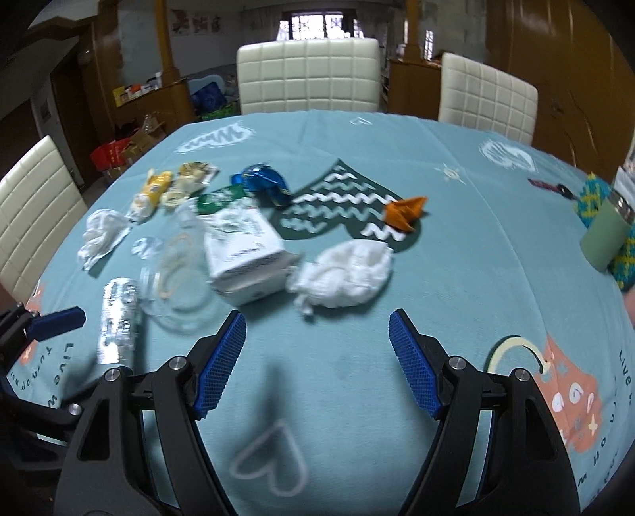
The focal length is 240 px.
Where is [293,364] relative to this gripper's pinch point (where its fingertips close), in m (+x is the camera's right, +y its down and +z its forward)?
(-0.016, 0.032, 0.012)

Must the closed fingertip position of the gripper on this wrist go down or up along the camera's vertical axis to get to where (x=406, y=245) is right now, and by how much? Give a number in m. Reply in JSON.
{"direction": "up", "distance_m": 0.044}

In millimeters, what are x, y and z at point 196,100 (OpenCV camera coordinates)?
(-1311, -1687, 2046)

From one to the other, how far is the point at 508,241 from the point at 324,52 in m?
0.623

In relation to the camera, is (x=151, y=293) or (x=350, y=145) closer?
(x=151, y=293)

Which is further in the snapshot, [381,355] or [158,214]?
[158,214]

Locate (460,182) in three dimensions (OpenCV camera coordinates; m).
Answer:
(0.196, -0.099, 0.282)

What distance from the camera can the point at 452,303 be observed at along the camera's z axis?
0.538ft

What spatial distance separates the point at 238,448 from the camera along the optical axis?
0.103 metres

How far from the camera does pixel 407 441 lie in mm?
103

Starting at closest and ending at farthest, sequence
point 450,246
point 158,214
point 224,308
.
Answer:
point 224,308
point 450,246
point 158,214

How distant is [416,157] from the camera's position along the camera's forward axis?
32.6 cm

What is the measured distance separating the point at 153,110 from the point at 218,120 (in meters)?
1.986

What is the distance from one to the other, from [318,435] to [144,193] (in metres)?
0.314

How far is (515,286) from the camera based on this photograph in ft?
0.550

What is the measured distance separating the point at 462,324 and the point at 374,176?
0.203 meters

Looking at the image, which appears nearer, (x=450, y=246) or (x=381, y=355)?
(x=381, y=355)

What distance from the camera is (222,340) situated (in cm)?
8.9

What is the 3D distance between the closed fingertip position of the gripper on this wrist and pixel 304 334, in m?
0.032

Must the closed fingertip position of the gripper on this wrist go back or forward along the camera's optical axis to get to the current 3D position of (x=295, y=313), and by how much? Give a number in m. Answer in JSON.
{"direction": "forward", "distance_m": 0.037}

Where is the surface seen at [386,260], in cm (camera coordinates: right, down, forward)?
(5.1, 0.5, 17.6)

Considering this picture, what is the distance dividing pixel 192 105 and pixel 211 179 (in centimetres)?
225.1

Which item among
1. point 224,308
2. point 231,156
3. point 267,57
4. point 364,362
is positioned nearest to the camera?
point 364,362

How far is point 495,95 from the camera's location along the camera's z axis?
0.485m

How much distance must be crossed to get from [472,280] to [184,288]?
0.792 ft

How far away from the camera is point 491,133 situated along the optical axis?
1.461 feet

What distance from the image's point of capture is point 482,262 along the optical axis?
0.620 ft
